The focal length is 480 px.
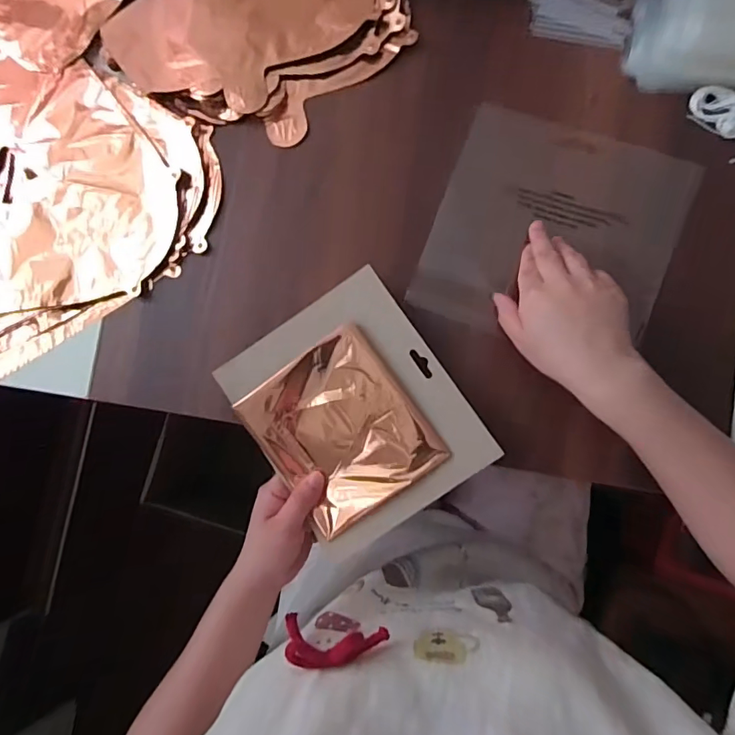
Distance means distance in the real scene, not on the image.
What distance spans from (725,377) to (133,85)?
1.952 ft

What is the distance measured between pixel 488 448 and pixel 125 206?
396mm

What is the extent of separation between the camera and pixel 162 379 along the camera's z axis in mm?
442

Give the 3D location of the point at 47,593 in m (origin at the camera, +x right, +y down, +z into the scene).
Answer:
(-0.801, 0.565, 1.206)

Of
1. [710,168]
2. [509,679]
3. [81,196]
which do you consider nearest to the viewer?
[509,679]

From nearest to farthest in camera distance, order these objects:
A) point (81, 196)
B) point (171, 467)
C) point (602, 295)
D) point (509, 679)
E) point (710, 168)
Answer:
point (509, 679) < point (602, 295) < point (710, 168) < point (81, 196) < point (171, 467)

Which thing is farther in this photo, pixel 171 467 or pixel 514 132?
pixel 171 467

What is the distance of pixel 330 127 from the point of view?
1.472ft

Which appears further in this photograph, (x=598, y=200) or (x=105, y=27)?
(x=105, y=27)

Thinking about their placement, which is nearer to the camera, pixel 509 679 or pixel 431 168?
pixel 509 679

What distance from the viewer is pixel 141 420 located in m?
1.340

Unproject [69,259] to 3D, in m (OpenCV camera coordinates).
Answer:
(-0.281, -0.102, 0.455)

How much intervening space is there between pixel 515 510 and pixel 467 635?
259mm

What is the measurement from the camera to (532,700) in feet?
0.868

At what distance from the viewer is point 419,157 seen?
1.438 ft

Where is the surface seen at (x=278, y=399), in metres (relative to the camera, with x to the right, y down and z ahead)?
(-0.075, 0.027, 0.403)

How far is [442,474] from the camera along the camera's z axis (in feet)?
1.288

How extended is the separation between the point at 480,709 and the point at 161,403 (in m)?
0.343

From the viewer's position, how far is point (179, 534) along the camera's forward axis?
55.39 inches

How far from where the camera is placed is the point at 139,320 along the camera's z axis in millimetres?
455

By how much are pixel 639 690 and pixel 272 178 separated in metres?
0.474

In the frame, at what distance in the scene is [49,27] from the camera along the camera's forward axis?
48.3 cm

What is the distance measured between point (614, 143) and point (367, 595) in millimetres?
432
